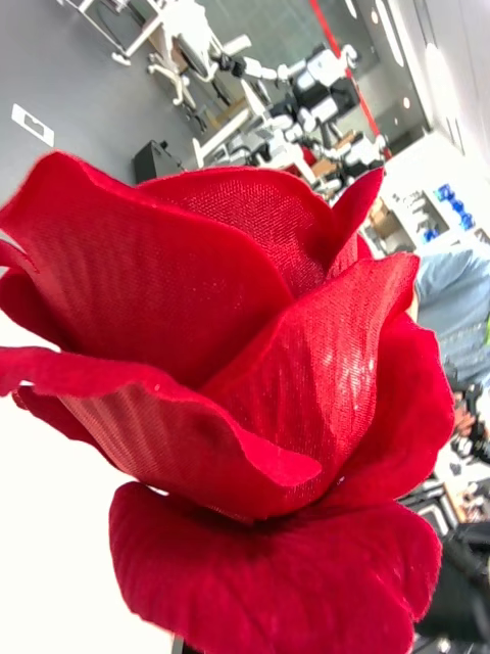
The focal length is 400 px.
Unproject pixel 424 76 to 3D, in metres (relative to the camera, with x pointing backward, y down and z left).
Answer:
(-5.293, -3.360, -2.424)

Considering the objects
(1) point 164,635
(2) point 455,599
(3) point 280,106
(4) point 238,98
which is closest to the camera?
(2) point 455,599

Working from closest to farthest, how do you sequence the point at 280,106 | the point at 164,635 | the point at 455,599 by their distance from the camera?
1. the point at 455,599
2. the point at 164,635
3. the point at 280,106

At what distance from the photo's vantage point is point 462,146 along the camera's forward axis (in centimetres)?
529.1

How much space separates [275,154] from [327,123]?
36.6 centimetres

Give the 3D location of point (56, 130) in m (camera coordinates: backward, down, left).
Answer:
(-2.201, -1.094, 1.033)

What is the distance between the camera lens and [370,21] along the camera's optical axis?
5.269 metres

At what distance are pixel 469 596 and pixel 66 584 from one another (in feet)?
1.284

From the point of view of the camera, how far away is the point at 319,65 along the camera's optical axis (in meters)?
2.336

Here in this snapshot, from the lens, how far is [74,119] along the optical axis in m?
2.423

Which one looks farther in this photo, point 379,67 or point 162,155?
point 379,67

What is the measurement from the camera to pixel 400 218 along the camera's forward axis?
5.534 m

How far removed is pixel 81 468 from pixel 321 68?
101.83 inches

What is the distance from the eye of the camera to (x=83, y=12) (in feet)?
11.321

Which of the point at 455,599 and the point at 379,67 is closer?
the point at 455,599

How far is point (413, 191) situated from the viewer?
17.986 feet

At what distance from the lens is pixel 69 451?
487 millimetres

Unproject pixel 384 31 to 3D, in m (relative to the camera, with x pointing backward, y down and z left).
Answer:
(-5.311, -3.976, -1.899)

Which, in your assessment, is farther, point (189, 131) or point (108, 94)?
point (189, 131)

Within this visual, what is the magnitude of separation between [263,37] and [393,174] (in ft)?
8.114

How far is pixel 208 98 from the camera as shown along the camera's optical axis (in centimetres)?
496.5

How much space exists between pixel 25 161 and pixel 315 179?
3.009 m

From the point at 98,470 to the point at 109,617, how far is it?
0.520 ft
